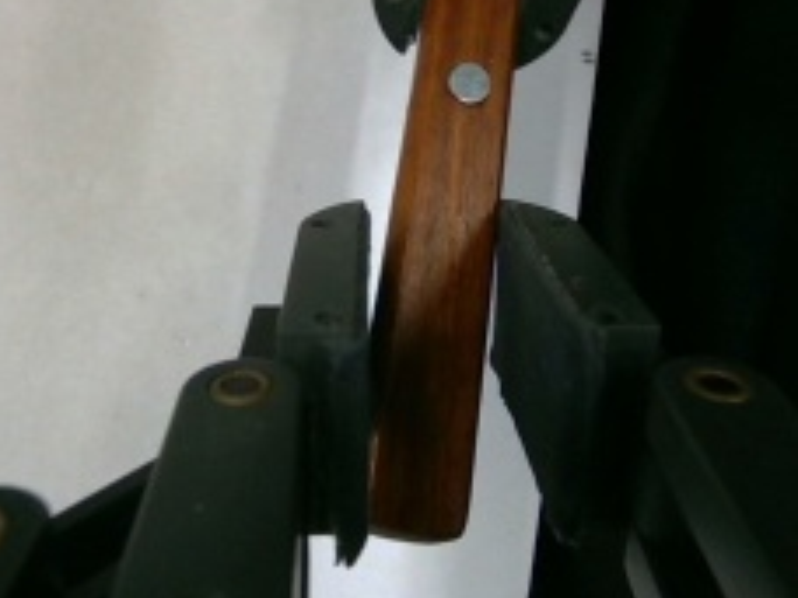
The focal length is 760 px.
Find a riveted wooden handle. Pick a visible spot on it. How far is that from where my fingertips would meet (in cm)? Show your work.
Where the fingertips would meet: pixel (435, 264), depth: about 11.4 cm
Riveted wooden handle: pixel (446, 197), depth: about 9.2 cm
Ahead = object depth - fingertip depth = 9.2 - 11.4 = -2.2 cm
Right of the fingertips: about 0.0 cm
Down from the fingertips: about -0.9 cm
Total distance = sqrt(ahead^2 + right^2 + down^2) = sqrt((-2.2)^2 + 0.0^2 + (-0.9)^2) = 2.4 cm
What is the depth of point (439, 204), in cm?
9.2
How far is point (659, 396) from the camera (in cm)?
6.5
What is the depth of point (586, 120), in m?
0.159
